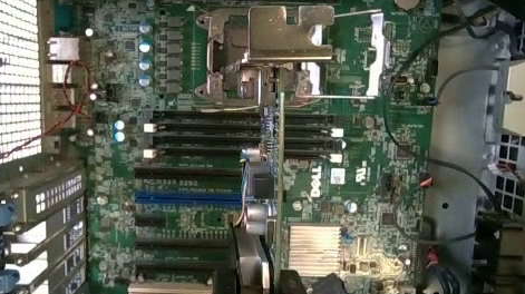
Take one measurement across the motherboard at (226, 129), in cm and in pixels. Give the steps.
Physical span ≈ 28.8 cm
Endpoints: (77, 129), (430, 129)
Span in pixels = 430 − 77 = 353 px
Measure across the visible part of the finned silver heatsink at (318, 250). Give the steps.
Physical span ≈ 4.3 cm
Endpoints: (289, 249), (340, 251)
Span in pixels = √((340 − 289)² + (251 − 249)²) = 51 px
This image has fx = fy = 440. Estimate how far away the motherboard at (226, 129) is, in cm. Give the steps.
Depth = focal length × physical span / span in pixels = 440 × 28.8 / 353 = 35.9 cm
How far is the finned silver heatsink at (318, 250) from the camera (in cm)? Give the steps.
Depth = focal length × physical span / span in pixels = 440 × 4.3 / 51 = 37.1 cm
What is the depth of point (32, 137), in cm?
30.8
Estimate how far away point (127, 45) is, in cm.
35.1
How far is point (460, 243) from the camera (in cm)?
37.1
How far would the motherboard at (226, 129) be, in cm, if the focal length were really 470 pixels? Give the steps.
Depth = focal length × physical span / span in pixels = 470 × 28.8 / 353 = 38.3 cm
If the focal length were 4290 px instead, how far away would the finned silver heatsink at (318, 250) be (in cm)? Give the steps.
Depth = focal length × physical span / span in pixels = 4290 × 4.3 / 51 = 361.7 cm
